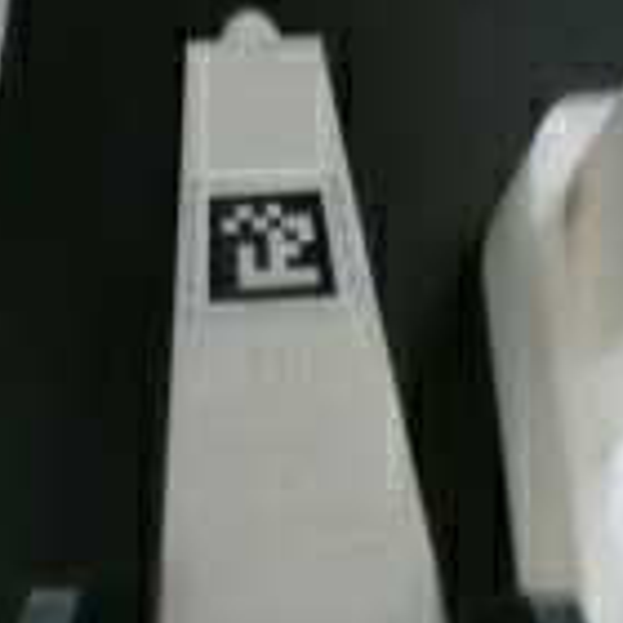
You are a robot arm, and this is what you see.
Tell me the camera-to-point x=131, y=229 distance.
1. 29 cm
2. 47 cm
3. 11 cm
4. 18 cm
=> 4
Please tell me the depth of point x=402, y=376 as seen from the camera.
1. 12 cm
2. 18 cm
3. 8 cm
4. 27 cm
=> 2
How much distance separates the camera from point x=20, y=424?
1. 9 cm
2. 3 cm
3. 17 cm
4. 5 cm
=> 3
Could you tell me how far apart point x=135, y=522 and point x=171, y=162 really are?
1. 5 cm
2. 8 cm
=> 1
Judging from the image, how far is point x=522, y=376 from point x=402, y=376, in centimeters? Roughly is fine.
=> 3 cm.
